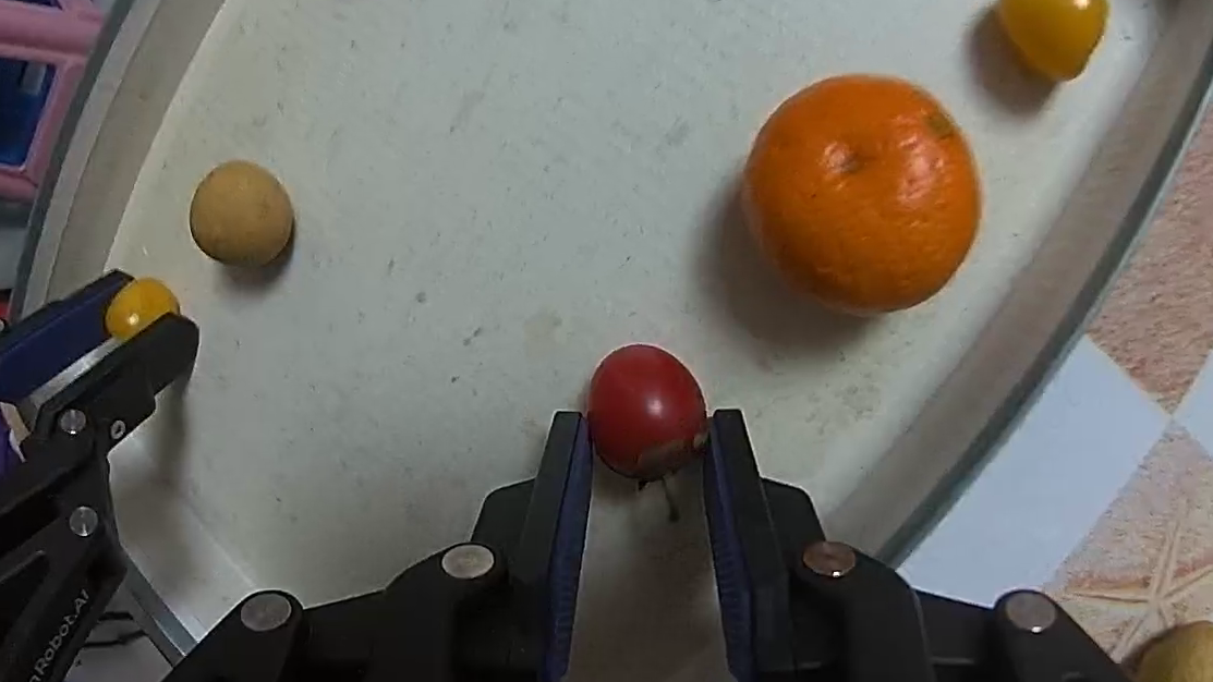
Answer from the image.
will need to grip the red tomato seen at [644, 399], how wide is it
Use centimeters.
Roughly 2.1 centimeters

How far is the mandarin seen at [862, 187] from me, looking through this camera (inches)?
Roughly 3.6 inches

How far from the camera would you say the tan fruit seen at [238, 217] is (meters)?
Roughly 0.129 meters

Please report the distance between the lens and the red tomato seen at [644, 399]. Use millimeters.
Roughly 116 millimeters

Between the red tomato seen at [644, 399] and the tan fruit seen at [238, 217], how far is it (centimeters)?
Roughly 9.7 centimeters

